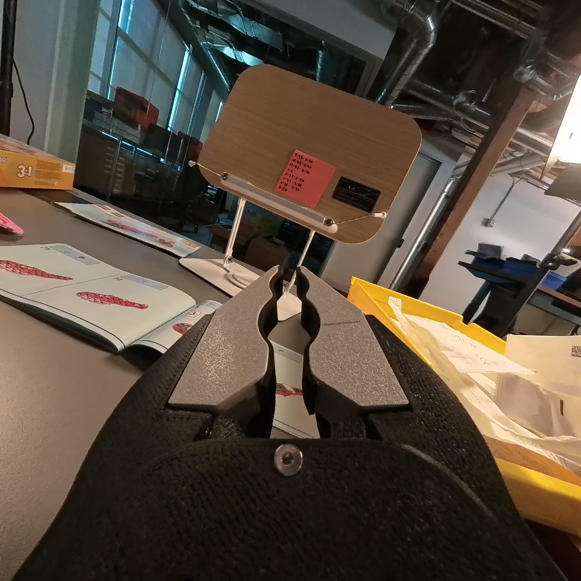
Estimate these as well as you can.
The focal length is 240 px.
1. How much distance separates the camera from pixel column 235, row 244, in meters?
2.98
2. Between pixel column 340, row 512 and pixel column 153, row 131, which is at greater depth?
pixel column 153, row 131
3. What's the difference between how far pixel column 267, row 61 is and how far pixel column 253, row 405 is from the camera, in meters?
3.60
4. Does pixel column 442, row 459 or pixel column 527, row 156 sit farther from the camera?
pixel column 527, row 156
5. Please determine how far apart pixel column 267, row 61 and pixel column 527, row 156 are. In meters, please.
3.71
